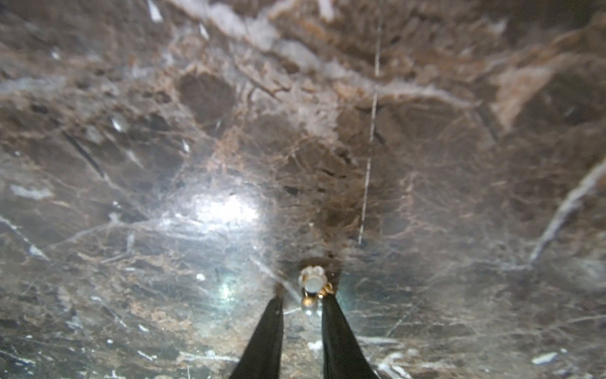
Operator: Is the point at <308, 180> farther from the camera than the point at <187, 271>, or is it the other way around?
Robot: The point at <187, 271>
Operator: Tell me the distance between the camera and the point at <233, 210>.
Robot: About 78 millimetres
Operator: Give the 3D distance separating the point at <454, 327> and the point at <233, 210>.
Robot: About 113 millimetres
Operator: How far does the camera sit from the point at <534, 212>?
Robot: About 71 millimetres
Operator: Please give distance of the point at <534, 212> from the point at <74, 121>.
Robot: About 153 millimetres
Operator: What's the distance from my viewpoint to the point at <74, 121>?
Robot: About 67 millimetres
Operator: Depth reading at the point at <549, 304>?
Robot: About 89 millimetres
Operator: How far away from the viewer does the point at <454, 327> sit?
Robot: About 99 millimetres
